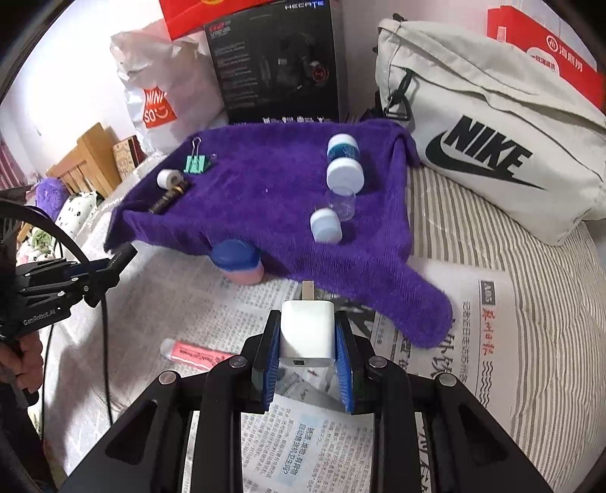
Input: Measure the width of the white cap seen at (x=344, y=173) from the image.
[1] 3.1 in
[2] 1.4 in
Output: [2] 1.4 in
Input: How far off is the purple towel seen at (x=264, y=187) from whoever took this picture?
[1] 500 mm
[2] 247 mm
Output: [2] 247 mm
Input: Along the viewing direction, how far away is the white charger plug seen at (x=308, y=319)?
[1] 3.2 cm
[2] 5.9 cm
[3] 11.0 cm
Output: [3] 11.0 cm
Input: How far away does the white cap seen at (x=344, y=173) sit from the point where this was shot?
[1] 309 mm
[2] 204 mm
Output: [2] 204 mm
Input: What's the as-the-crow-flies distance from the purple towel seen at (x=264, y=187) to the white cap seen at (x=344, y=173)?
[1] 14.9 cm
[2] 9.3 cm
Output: [2] 9.3 cm
